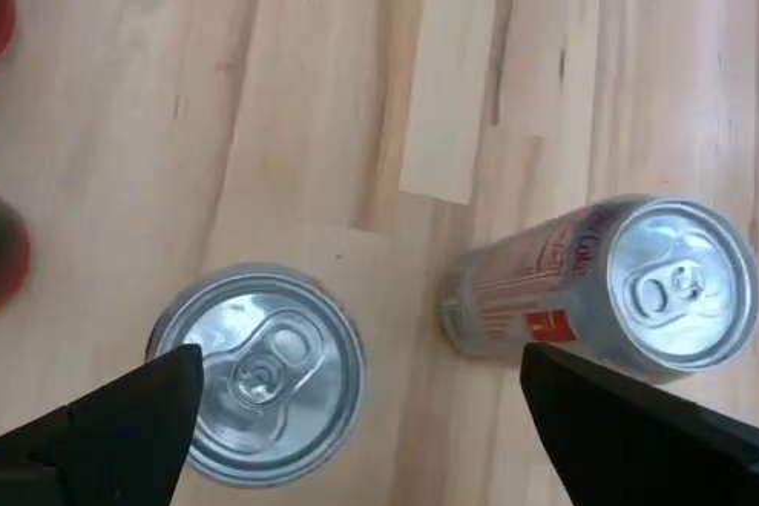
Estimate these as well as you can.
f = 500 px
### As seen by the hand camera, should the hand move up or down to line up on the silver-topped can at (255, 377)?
Shift down, then it points at the silver-topped can at (255, 377).

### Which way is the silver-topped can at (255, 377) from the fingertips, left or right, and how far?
Estimate: 2.7 centimeters left.

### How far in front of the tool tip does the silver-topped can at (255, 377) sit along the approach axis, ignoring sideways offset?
Approx. 1.4 centimeters.

